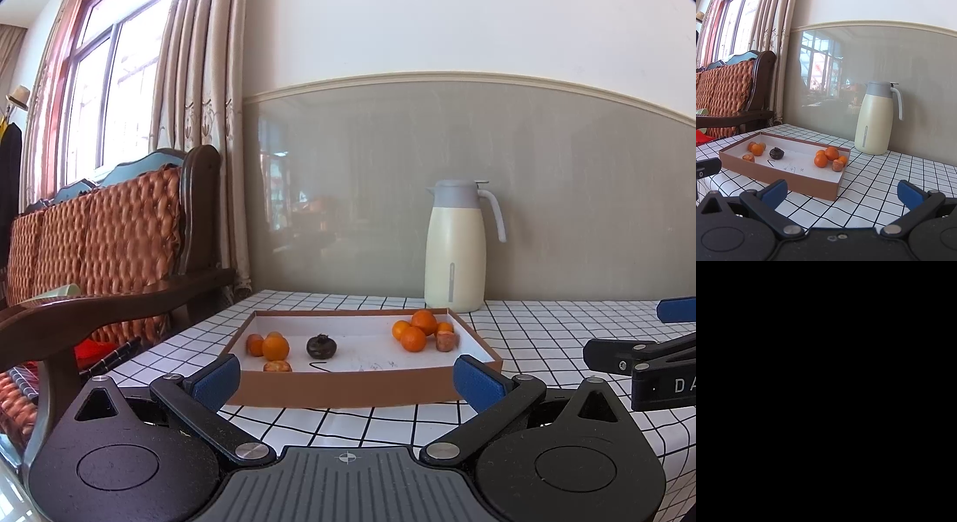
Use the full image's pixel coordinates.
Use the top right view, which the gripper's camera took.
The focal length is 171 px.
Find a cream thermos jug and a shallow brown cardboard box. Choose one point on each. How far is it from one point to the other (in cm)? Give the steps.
Cream thermos jug: at (875, 122), depth ≈ 60.2 cm
Shallow brown cardboard box: at (792, 182), depth ≈ 35.1 cm
Gap across the image ≈ 27.3 cm
Depth gap = 60.2 − 35.1 = 25.1 cm
Straight-line distance = √(gap across the image² + depth gap²) = √(27.3² + 25.1²) = 37.1 cm
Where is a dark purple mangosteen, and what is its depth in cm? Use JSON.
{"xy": [776, 153], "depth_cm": 48.1}
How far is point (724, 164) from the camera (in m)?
0.38
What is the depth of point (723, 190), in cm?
30.2
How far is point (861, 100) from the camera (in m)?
0.76
